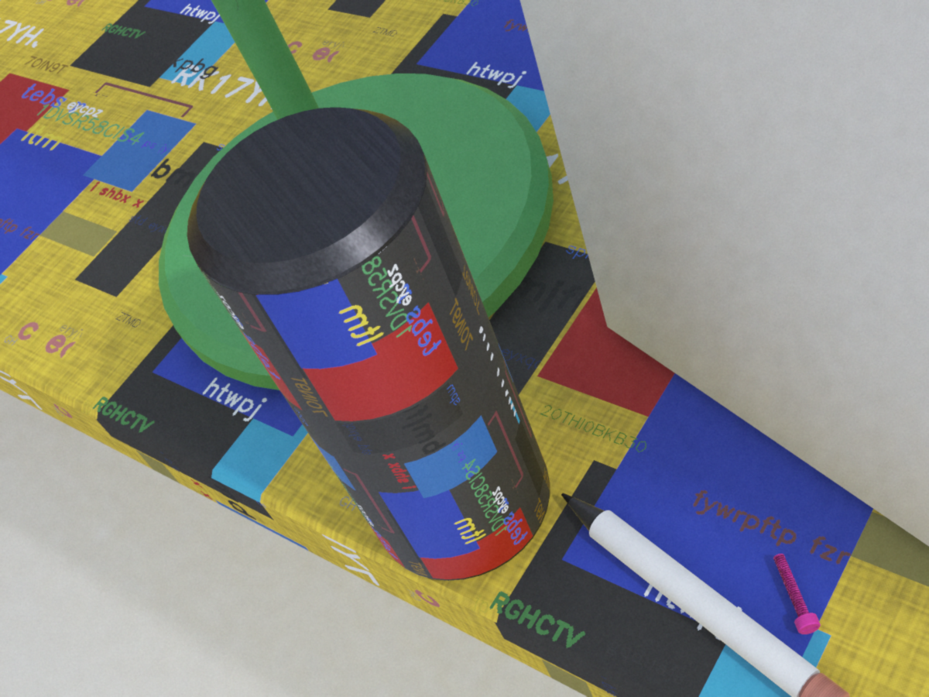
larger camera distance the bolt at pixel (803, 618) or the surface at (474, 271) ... The surface at (474, 271).
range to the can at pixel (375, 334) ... 24 cm.
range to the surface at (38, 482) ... 143 cm.
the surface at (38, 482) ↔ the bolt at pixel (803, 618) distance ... 130 cm.
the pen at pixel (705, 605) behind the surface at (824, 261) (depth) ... 5 cm.
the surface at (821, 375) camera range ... 27 cm.
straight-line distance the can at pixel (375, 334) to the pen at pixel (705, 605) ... 12 cm.
